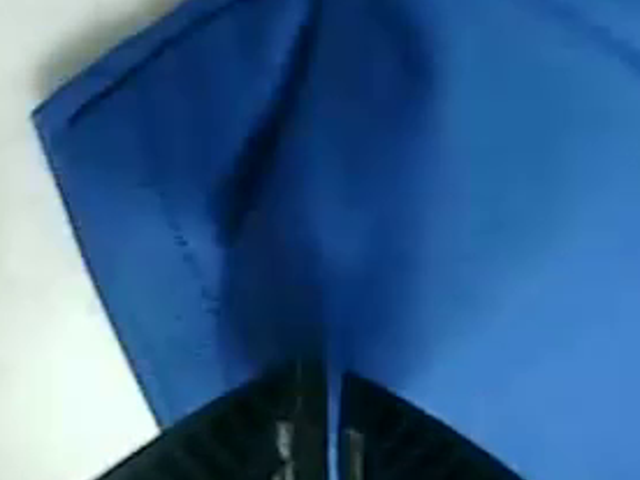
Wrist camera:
Input: quick q: the spot at column 54, row 158 under 30 centimetres from the cam?
Output: yes
Input: Distance of the spot at column 110, row 437 from the lens? Tell me briefly.
Output: Depth: 15.8 centimetres.
Input: Estimate depth: the spot at column 284, row 161. Tell me briefly.
Output: 13.5 centimetres.
Input: Need depth of the spot at column 175, row 304 from the camera. Tell me briefly.
Output: Maybe 14.6 centimetres.
Input: Depth of the spot at column 444, row 221 from the viewer? Tell me briefly.
Output: Around 13.6 centimetres.
Input: Could you estimate how far the spot at column 110, row 325 is from the camera? Answer in a sentence.
Output: The camera is 15.0 centimetres from the spot at column 110, row 325.
Input: Checking: how far is the spot at column 444, row 221 from the spot at column 585, row 17? Answer in a sentence.
Output: They're about 3.1 centimetres apart.
Input: Compute the depth of the spot at column 585, row 17 in camera coordinates. Tell me briefly.
Output: Around 12.6 centimetres.
